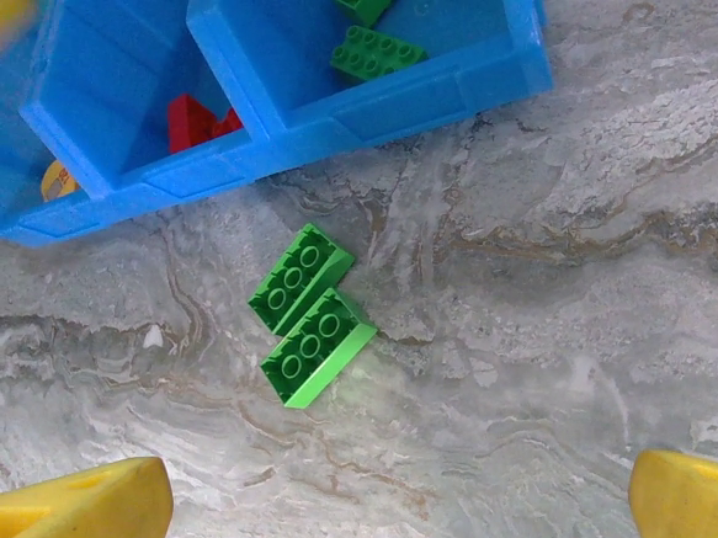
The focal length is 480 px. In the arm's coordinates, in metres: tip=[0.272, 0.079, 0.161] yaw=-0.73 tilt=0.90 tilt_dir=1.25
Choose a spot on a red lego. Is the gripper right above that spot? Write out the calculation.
Red lego: at (190, 122)
Spot straight below the gripper: (547, 474)
Gap right in the picture ≈ -0.221 m
Gap up in the picture ≈ 0.249 m
Picture right, in the arm's axes = (cos(yaw), sin(yaw)) = (cos(-0.73), sin(-0.73)) = (0.745, -0.667)
Picture up, in the arm's axes = (-sin(yaw), cos(yaw)) = (0.667, 0.745)
Move = gap right × picture right + gap up × picture up = -0.221 × (0.745, -0.667) + 0.249 × (0.667, 0.745) = (0.001, 0.333) m
New position = tip + move = (0.272, 0.079) + (0.001, 0.333) = (0.273, 0.412) m
Length of the move = √(0.001² + 0.333²) = 0.333 m
Lined up (within 0.02 m)? 0.333 ≥ 0.02, so no
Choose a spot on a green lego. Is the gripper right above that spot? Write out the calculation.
Green lego: at (335, 329)
Spot straight below the gripper: (547, 474)
Gap right in the picture ≈ -0.104 m
Gap up in the picture ≈ 0.079 m
Picture right, in the arm's axes = (cos(yaw), sin(yaw)) = (cos(-0.73), sin(-0.73)) = (0.745, -0.667)
Picture up, in the arm's axes = (-sin(yaw), cos(yaw)) = (0.667, 0.745)
Move = gap right × picture right + gap up × picture up = -0.104 × (0.745, -0.667) + 0.079 × (0.667, 0.745) = (-0.025, 0.128) m
New position = tip + move = (0.272, 0.079) + (-0.025, 0.128) = (0.247, 0.207) m
Length of the move = √((-0.025)² + 0.128²) = 0.130 m
Lined up (within 0.02 m)? 0.130 ≥ 0.02, so no
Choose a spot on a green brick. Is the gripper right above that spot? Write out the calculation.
Green brick: at (367, 56)
Spot straight below the gripper: (547, 474)
Gap right in the picture ≈ -0.073 m
Gap up in the picture ≈ 0.250 m
Picture right, in the arm's axes = (cos(yaw), sin(yaw)) = (cos(-0.73), sin(-0.73)) = (0.745, -0.667)
Picture up, in the arm's axes = (-sin(yaw), cos(yaw)) = (0.667, 0.745)
Move = gap right × picture right + gap up × picture up = -0.073 × (0.745, -0.667) + 0.250 × (0.667, 0.745) = (0.112, 0.235) m
New position = tip + move = (0.272, 0.079) + (0.112, 0.235) = (0.384, 0.314) m
Length of the move = √(0.112² + 0.235²) = 0.260 m
Lined up (within 0.02 m)? 0.260 ≥ 0.02, so no
